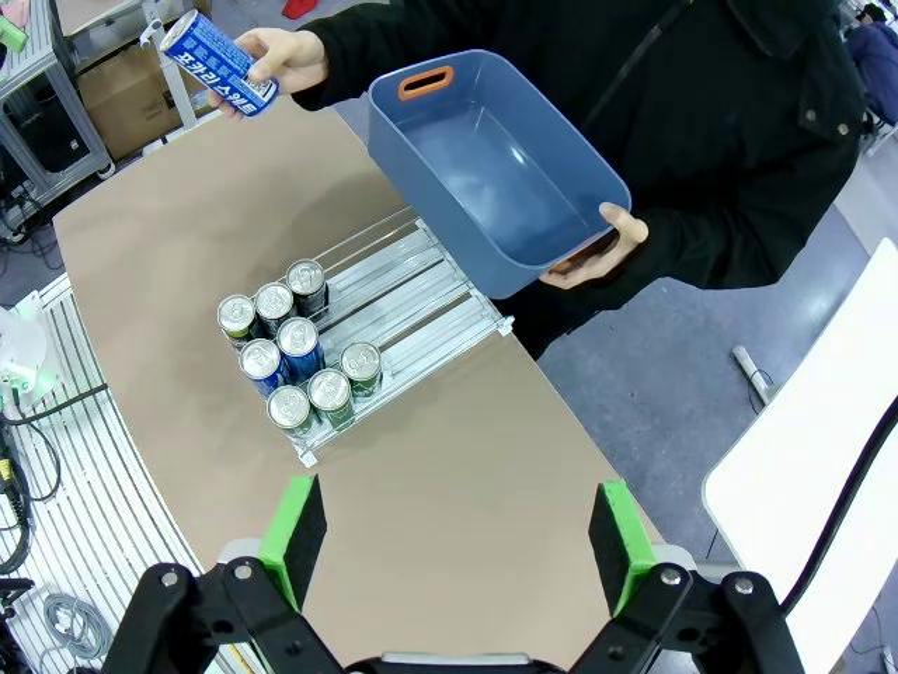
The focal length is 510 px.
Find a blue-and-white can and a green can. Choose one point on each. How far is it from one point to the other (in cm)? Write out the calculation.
Blue-and-white can: pixel (194, 42), depth ≈ 38.9 cm
Green can: pixel (329, 386), depth ≈ 59.4 cm
Gap in the image plane ≈ 36.3 cm
Depth gap = 59.4 − 38.9 = 20.5 cm
Straight-line distance = √(gap in the image plane² + depth gap²) = √(36.3² + 20.5²) = 41.7 cm
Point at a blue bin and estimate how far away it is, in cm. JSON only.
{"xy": [474, 148], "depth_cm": 61.8}
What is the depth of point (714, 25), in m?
0.436
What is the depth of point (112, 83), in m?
1.458
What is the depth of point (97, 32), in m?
1.444
